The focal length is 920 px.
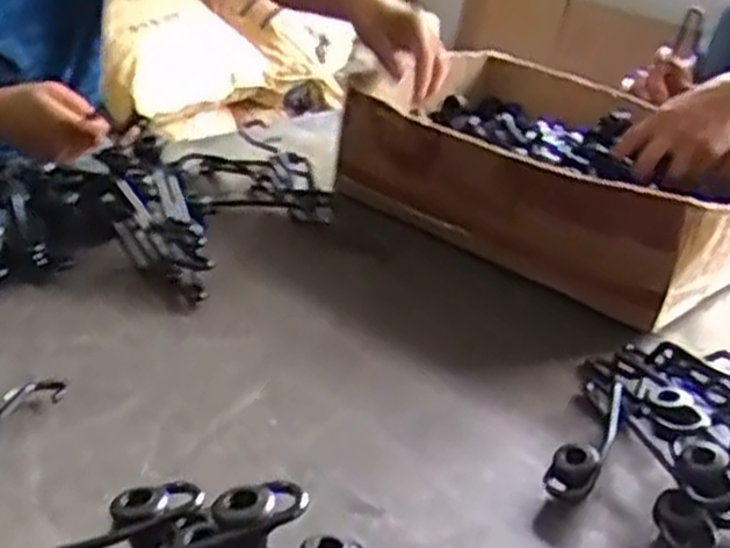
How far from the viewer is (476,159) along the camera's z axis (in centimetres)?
89.5

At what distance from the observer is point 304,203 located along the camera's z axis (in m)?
0.98

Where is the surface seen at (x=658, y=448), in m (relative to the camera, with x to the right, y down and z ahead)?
(0.207, 0.123, 0.645)

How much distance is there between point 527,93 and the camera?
1.20 metres

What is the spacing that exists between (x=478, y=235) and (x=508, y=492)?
36.0 centimetres

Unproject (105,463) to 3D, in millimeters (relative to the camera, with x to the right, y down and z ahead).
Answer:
(-173, 126, 617)

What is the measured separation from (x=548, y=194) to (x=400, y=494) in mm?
347

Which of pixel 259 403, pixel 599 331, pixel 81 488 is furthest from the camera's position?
pixel 599 331

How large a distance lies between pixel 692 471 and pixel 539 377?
0.19 m

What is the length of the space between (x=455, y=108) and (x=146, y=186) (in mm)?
429

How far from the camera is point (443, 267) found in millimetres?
1018

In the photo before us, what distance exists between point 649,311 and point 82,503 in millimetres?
506

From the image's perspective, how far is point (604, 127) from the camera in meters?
1.10

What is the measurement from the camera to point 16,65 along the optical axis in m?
1.07

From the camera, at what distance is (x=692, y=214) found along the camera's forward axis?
80.8cm

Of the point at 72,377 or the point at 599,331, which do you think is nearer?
the point at 72,377

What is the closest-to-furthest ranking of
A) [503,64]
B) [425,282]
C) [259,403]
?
[259,403] < [425,282] < [503,64]

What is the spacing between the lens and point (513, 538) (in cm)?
60.7

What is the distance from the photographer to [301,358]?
2.439 feet

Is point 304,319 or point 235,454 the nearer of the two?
point 235,454

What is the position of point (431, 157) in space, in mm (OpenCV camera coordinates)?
(67, -118, 932)

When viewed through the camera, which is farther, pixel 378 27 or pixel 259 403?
pixel 378 27

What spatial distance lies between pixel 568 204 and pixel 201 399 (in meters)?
0.38
